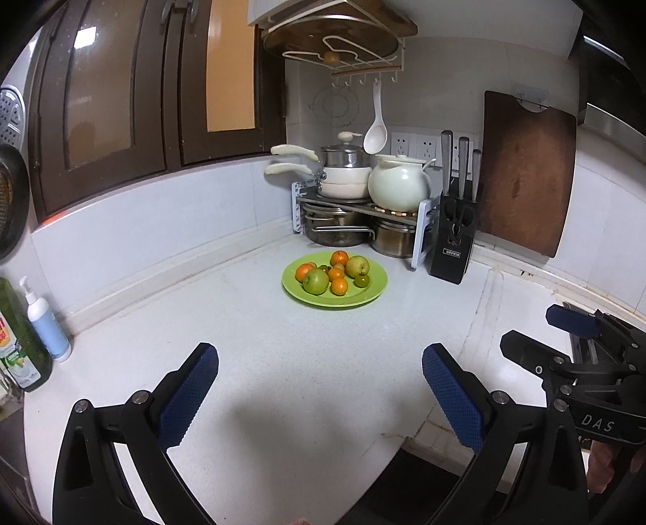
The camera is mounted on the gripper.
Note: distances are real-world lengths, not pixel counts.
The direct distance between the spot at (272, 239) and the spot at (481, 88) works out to 74.8 cm.
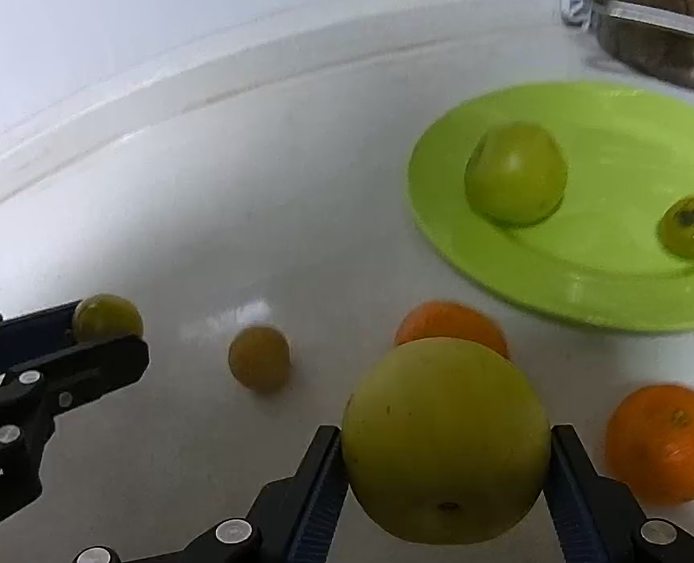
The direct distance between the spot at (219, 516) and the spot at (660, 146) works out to 31.3 cm.
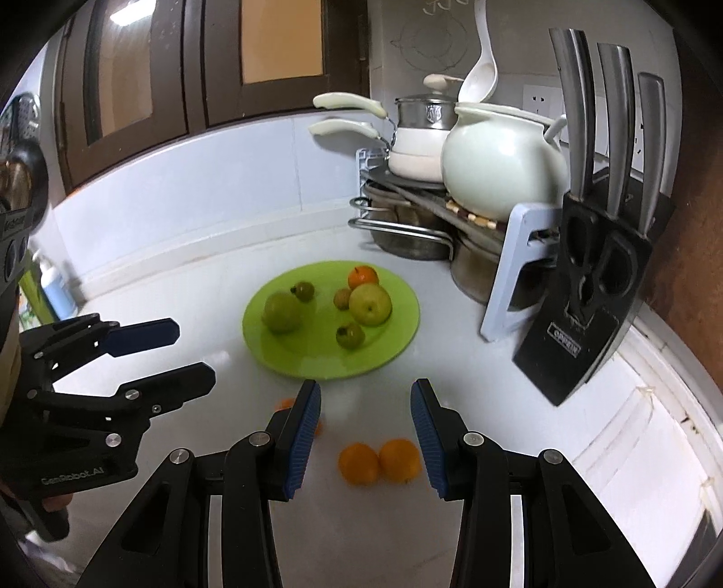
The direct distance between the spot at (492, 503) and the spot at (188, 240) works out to 61.0 cm.
